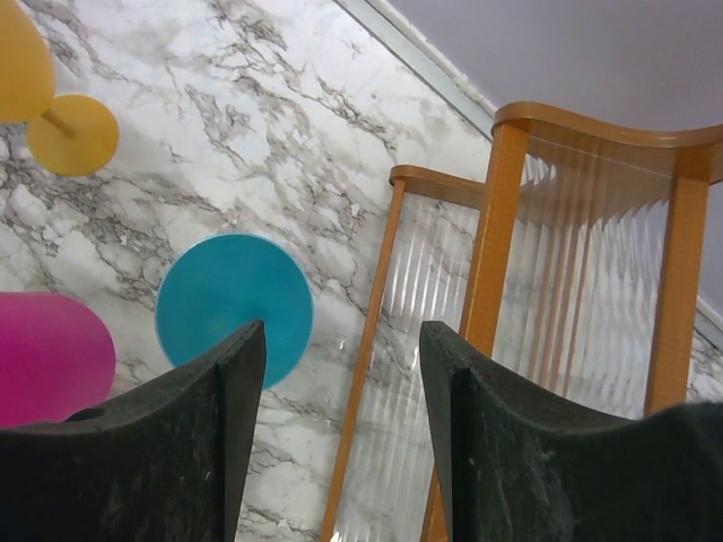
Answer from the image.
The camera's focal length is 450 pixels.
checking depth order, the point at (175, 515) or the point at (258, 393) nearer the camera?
The point at (175, 515).

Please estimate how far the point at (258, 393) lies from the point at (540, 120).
Approx. 0.222 m.

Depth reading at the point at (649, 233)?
Approx. 0.355 m.

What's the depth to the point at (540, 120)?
Approx. 0.258 m.

